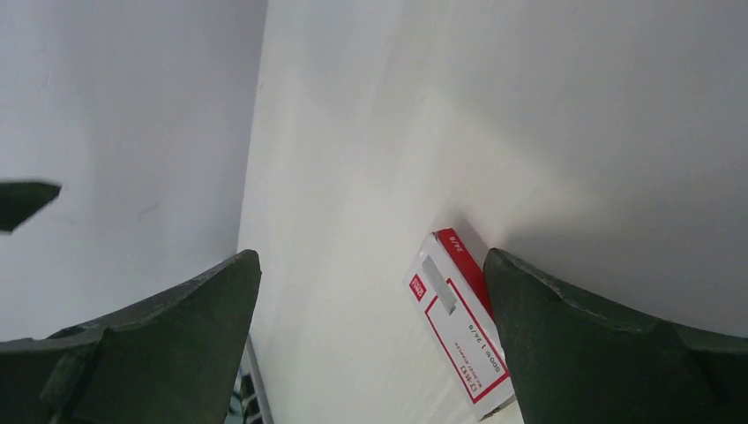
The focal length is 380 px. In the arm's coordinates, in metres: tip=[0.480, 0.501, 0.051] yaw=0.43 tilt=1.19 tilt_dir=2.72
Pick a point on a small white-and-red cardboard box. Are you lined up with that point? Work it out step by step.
Small white-and-red cardboard box: pixel (447, 291)
Where the gripper would land if lowered vertically: (430, 247)
Gap right in the picture ≈ 0.011 m
Gap up in the picture ≈ -0.016 m
Picture right, in the arm's axes = (cos(yaw), sin(yaw)) = (cos(0.43), sin(0.43)) = (0.909, 0.417)
Picture up, in the arm's axes = (-sin(yaw), cos(yaw)) = (-0.417, 0.909)
Move = gap right × picture right + gap up × picture up = 0.011 × (0.909, 0.417) + (-0.016) × (-0.417, 0.909) = (0.017, -0.010) m
Goal = tip + move = (0.480, 0.501) + (0.017, -0.010) = (0.497, 0.491) m
Distance to move = √(0.017² + (-0.010)²) = 0.01972 m
Lined up (within 0.02 m)? 0.01972 < 0.02, so yes
